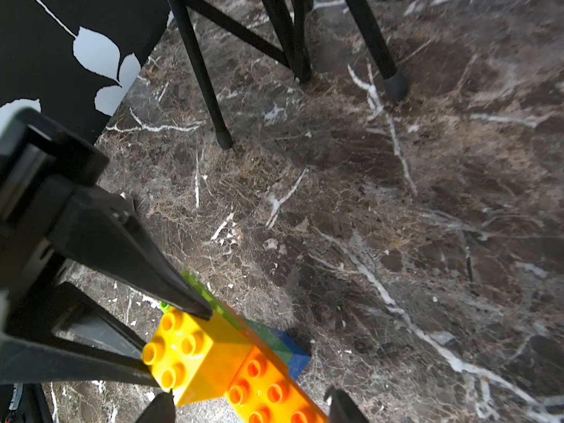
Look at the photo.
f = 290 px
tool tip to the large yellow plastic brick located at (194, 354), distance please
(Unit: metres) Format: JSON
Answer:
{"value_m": 0.040}
